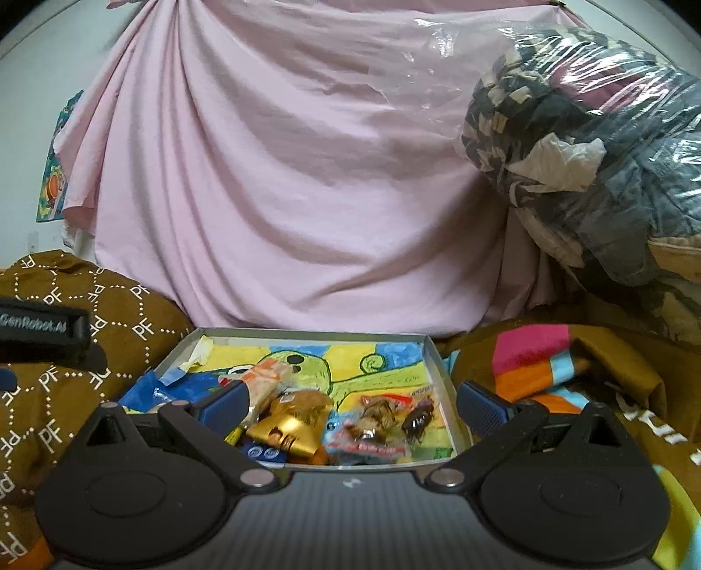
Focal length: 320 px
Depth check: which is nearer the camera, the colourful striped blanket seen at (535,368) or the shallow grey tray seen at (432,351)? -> the colourful striped blanket
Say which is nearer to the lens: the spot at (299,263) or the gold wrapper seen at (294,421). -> the gold wrapper seen at (294,421)
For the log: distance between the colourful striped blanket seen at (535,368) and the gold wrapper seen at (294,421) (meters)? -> 0.241 meters
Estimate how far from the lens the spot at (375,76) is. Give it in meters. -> 0.464 meters
